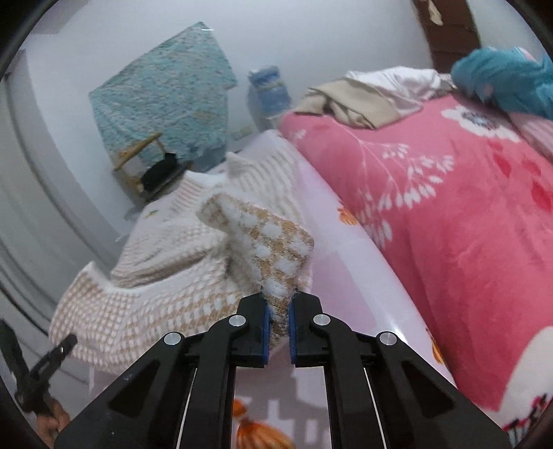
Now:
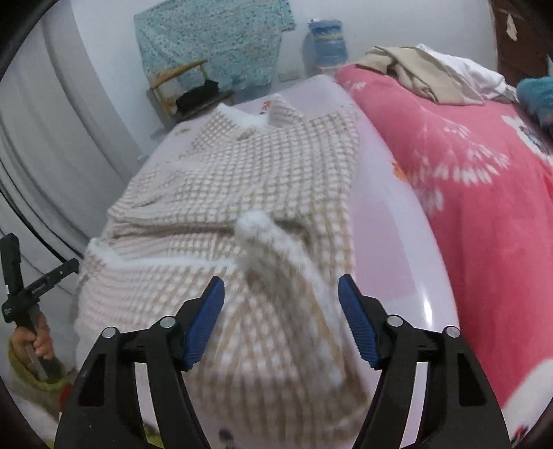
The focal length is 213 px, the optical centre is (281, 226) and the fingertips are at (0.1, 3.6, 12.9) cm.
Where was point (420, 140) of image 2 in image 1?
[361, 177]
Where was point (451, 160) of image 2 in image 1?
[392, 187]
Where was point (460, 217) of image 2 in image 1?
[410, 241]
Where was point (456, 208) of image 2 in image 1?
[405, 233]
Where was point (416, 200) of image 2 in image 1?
[368, 237]
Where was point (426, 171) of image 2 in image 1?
[371, 207]
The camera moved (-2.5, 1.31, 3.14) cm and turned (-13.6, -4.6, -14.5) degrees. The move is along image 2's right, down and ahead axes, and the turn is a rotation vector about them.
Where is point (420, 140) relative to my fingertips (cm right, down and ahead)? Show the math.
Match in image 1: (361, 177)
Lens distortion: too large to triangulate
Depth: about 21.1 cm
Right of the camera: about 17.6 cm
Down from the camera: about -10.8 cm
Offset = (right, down, depth) - fingertips = (17.6, -10.8, 21.1) - (0.1, 3.6, 12.9) = (17.5, -14.4, 8.2) cm
If I closed now, would that point be between the fingertips? no
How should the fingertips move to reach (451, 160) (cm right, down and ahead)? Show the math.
Match in image 1: (392, 187)
Lens distortion: too large to triangulate
Depth: about 17.2 cm
Right of the camera: about 18.9 cm
Down from the camera: about -7.3 cm
Offset = (right, down, depth) - fingertips = (18.9, -7.3, 17.2) - (0.1, 3.6, 12.9) = (18.8, -10.9, 4.3) cm
If I closed now, would that point be between the fingertips? no
